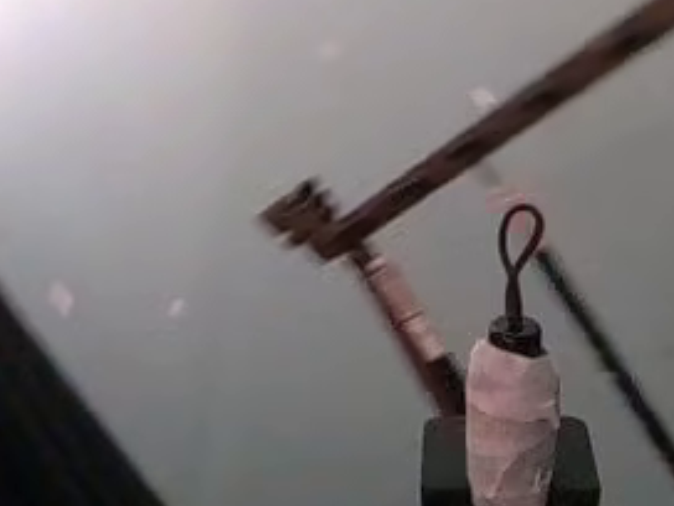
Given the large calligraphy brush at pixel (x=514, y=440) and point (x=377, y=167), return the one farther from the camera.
point (x=377, y=167)
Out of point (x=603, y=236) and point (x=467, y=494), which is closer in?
point (x=467, y=494)
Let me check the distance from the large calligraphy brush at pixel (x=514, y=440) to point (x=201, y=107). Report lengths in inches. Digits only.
25
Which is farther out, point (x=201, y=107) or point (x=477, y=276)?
point (x=201, y=107)
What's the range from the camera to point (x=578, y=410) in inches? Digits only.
25
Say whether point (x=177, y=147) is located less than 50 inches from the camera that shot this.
yes
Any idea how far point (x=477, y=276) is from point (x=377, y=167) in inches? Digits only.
4
